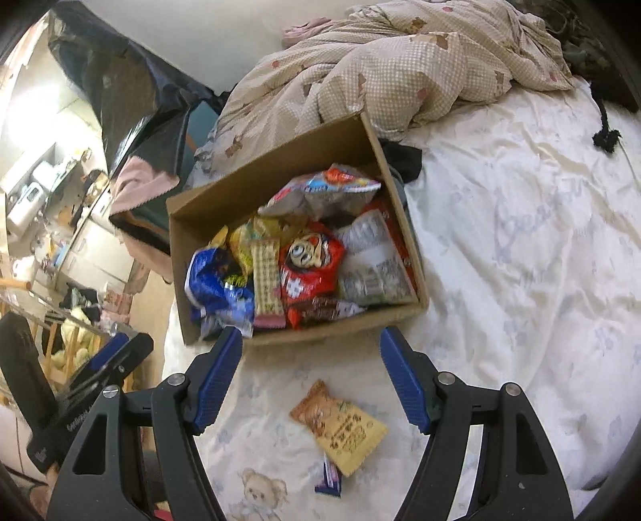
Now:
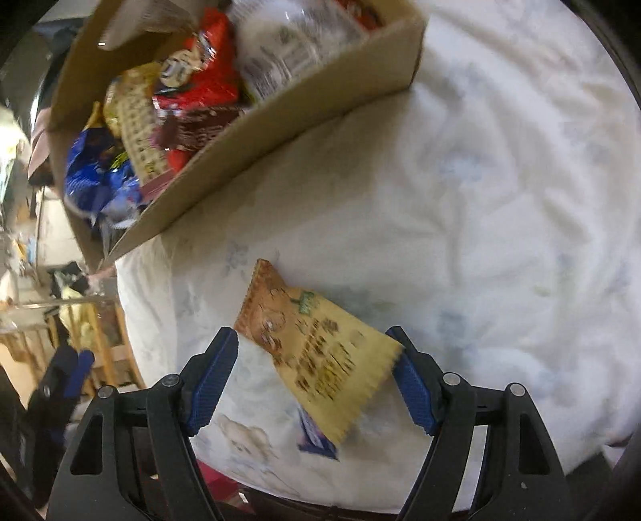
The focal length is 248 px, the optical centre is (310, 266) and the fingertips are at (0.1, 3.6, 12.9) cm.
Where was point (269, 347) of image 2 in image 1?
[315, 426]
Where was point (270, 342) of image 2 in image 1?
[317, 424]
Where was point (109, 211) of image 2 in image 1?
[224, 315]
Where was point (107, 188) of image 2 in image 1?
[225, 300]
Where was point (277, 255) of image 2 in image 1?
[329, 379]
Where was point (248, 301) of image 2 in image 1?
[305, 400]
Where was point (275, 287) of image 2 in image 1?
[329, 396]
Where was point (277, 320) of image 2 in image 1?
[326, 412]
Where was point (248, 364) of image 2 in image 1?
[289, 436]
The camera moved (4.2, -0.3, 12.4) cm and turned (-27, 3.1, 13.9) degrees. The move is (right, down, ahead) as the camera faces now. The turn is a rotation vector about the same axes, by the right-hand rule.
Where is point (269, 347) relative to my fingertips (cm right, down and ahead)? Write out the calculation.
Same point in image 1: (315, 426)
Lens distortion: too large to triangulate
Depth ~ 13.9 cm
Right of the camera ~ -2.4 cm
Down from the camera ~ 4.8 cm
Offset = (right, down, depth) - fingertips = (-2.4, 4.8, 13.9) - (0.1, 3.6, 12.9) = (-2.5, 1.2, 1.0) cm
Would closing now pinch that exact spot? maybe
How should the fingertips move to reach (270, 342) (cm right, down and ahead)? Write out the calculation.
Same point in image 1: (317, 424)
Lens distortion: too large to triangulate
Depth ~ 13.5 cm
Right of the camera ~ -2.3 cm
Down from the camera ~ 4.3 cm
Offset = (right, down, depth) - fingertips = (-2.3, 4.3, 13.5) - (0.1, 3.6, 12.9) = (-2.4, 0.7, 0.6) cm
Would closing now pinch that exact spot? maybe
